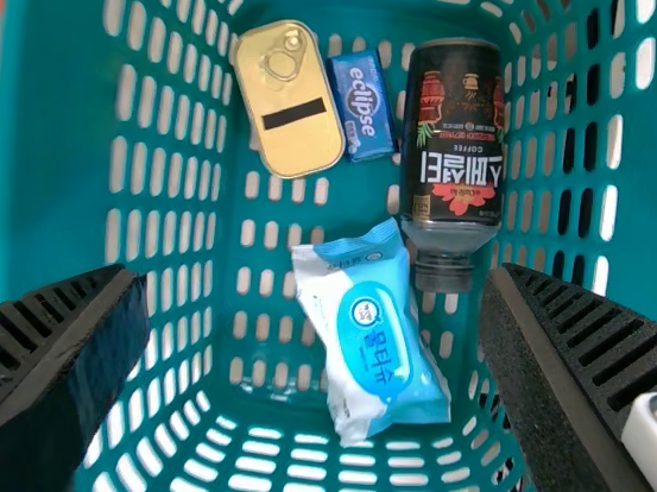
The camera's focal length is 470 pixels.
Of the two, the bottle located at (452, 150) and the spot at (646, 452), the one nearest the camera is the spot at (646, 452).
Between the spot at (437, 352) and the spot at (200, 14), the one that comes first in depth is the spot at (200, 14).
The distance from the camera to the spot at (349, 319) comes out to 31 cm.
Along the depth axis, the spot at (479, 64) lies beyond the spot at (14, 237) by 12 cm.
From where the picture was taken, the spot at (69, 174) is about 19 cm away.
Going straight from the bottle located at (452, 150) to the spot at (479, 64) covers 6 cm.
